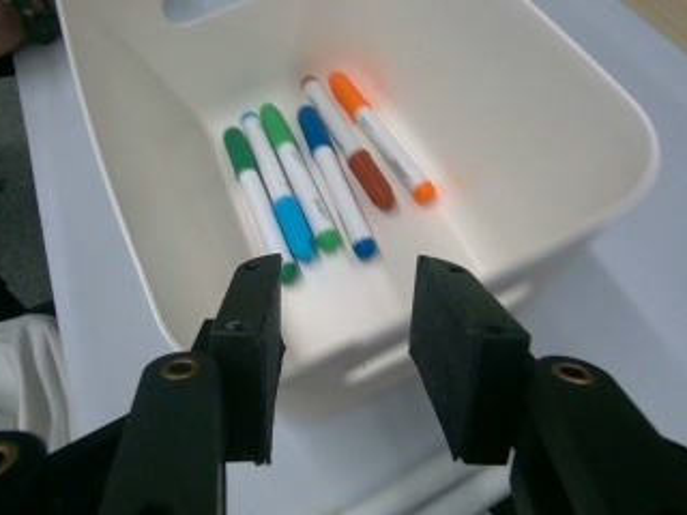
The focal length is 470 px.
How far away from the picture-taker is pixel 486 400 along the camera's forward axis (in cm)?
7.8

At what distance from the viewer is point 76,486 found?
0.194ft

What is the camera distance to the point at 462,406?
80 mm

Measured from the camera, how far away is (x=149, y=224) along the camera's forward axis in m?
0.184

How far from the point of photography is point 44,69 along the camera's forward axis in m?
0.407

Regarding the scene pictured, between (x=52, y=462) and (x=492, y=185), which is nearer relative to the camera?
(x=52, y=462)

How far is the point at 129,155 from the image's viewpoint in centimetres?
21.1

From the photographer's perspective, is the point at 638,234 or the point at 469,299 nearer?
the point at 469,299

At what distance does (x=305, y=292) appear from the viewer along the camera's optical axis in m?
0.297

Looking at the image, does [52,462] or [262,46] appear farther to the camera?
[262,46]

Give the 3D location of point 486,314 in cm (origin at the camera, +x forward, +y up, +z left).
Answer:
(8.1, -1.0, -2.4)

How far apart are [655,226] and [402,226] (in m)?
0.160

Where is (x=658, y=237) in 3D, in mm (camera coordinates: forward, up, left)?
(312, 13, -198)

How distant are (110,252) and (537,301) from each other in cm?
28.6

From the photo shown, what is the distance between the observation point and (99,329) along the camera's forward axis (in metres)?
0.293

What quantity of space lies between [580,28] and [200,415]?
0.451 meters

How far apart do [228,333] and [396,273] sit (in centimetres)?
23.3
